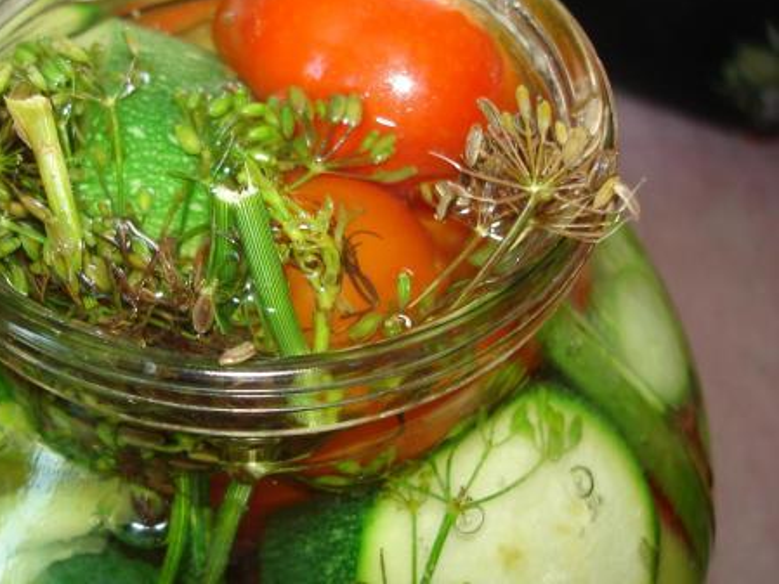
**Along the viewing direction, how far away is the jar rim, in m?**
Somewhere near 0.230 m.

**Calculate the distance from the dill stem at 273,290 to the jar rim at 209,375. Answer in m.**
It's about 0.013 m.

